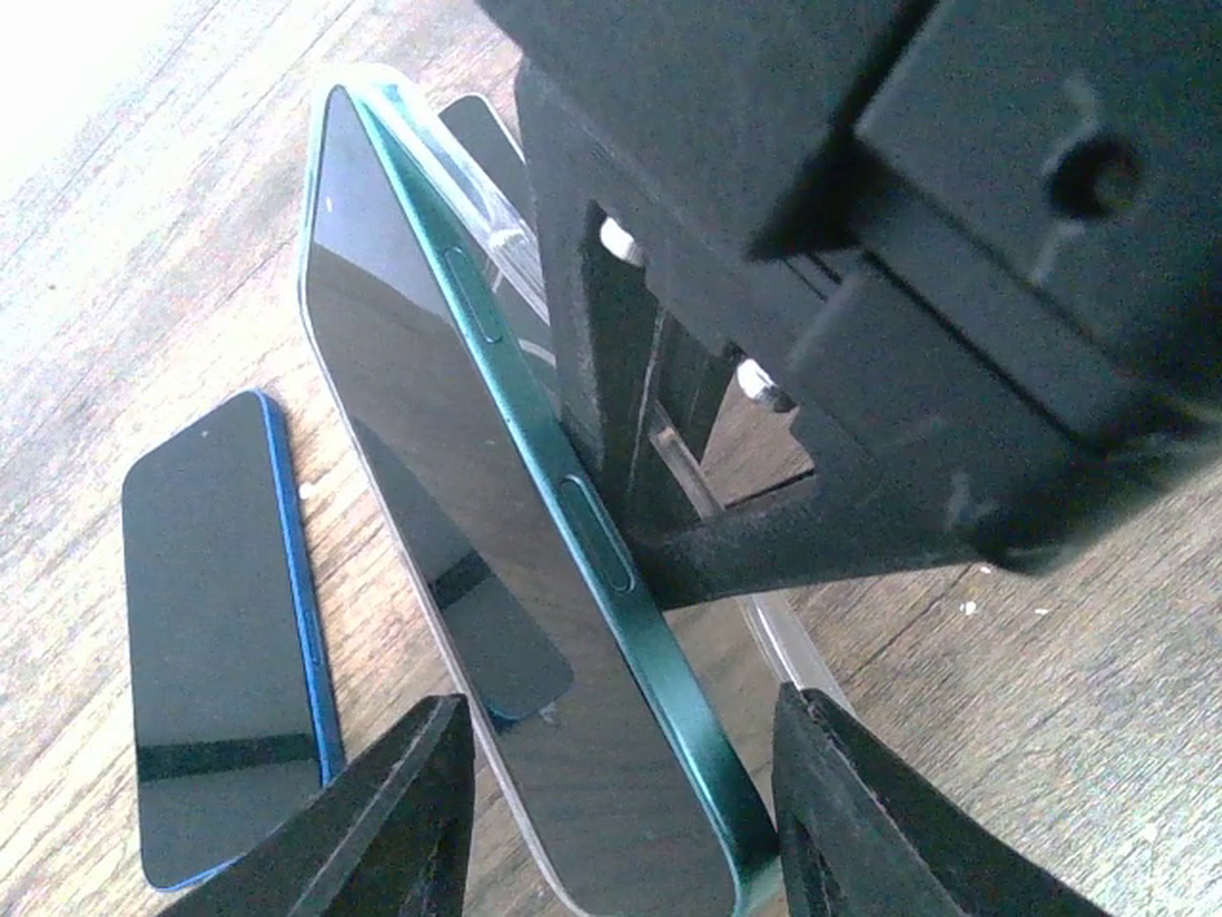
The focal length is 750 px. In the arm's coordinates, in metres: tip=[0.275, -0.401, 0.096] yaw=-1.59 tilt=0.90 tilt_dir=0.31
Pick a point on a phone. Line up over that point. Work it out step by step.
Phone: pixel (231, 682)
Where the gripper would land: (642, 740)
Offset right in the image: about -0.156 m
Offset up in the image: about 0.022 m
Image right, in the arm's axes = (cos(yaw), sin(yaw)) = (cos(-1.59), sin(-1.59)) = (-0.019, -1.000)
Image up, in the arm's axes = (-sin(yaw), cos(yaw)) = (1.000, -0.019)
Move = offset right * image right + offset up * image up = -0.156 * (-0.019, -1.000) + 0.022 * (1.000, -0.019) = (0.025, 0.156) m
Goal = tip + move = (0.275, -0.401) + (0.025, 0.156) = (0.300, -0.245) m
Length of the move = sqrt(0.025^2 + 0.156^2) = 0.158 m
Already lined up (within 0.02 m)? 0.158 >= 0.02, so no
